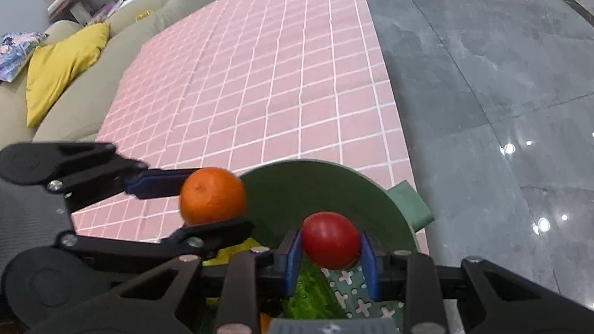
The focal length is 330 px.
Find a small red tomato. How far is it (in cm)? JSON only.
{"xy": [330, 238], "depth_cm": 12.9}
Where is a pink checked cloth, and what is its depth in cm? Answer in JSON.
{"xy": [276, 71], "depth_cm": 47.6}
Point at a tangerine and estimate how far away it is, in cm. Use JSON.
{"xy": [213, 195], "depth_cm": 17.2}
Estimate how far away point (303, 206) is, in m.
0.26
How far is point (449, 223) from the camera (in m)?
0.68
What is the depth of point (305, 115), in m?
0.40
